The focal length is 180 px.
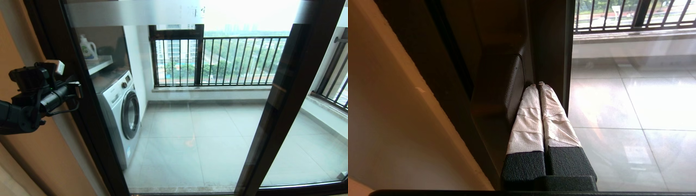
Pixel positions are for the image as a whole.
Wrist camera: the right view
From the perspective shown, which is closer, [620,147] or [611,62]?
[620,147]

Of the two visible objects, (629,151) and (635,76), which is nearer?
(629,151)

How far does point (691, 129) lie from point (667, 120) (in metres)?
0.154

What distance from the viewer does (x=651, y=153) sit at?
1186mm

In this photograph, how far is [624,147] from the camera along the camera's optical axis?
1.221 meters

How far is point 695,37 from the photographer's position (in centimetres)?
177.2

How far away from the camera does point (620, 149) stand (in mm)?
1211

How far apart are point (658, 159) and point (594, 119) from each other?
1.538ft

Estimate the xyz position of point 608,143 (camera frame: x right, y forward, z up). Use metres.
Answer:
(0.620, 1.254, -0.300)

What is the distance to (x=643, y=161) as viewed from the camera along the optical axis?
1148 mm

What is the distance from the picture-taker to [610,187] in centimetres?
103.4

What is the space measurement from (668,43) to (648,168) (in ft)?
4.602

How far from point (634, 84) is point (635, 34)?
641mm

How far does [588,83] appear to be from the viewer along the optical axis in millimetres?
1713

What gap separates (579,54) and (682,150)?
1266 mm

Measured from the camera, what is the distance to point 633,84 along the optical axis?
5.430 feet

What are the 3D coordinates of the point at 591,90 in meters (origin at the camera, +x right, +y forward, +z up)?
(0.647, 1.649, 0.101)

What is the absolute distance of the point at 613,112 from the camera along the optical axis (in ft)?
4.751

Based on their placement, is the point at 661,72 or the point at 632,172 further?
the point at 661,72

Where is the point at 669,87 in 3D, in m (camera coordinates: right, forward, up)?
(1.348, 1.594, 0.131)

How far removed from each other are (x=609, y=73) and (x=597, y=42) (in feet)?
1.278
